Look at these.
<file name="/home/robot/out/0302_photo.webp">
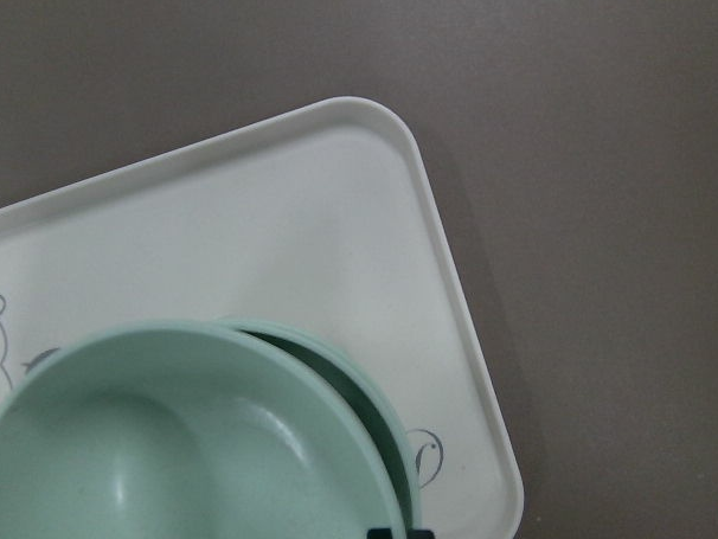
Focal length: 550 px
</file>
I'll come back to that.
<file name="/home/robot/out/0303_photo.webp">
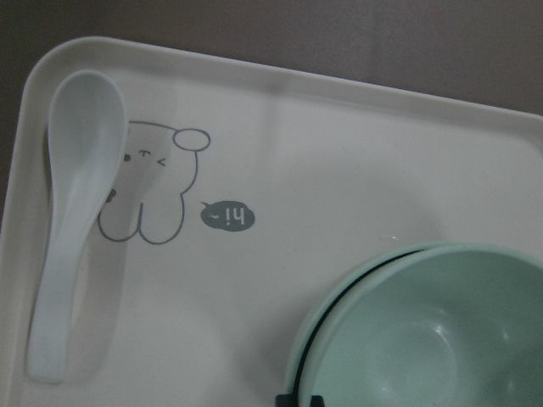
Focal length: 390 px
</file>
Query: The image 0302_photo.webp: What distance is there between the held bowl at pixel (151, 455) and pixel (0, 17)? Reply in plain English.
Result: Somewhere around 23.7 cm.
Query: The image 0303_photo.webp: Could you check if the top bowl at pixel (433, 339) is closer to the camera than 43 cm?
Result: Yes.
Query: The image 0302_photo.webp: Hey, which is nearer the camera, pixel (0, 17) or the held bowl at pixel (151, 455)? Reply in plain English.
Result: That's the held bowl at pixel (151, 455).
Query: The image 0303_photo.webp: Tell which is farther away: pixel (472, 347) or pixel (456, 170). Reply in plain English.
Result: Pixel (456, 170) is further away.
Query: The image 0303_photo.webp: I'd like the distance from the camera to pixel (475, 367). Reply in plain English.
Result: Somewhere near 19.9 cm.
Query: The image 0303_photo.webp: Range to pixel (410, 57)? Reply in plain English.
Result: Estimated at 23.3 cm.
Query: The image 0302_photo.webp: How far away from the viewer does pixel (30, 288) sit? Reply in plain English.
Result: I'd say 27.2 cm.
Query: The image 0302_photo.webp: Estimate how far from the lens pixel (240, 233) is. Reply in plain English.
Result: About 26.4 cm.
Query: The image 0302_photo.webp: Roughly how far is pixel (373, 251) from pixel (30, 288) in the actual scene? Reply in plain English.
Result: My estimate is 17.2 cm.
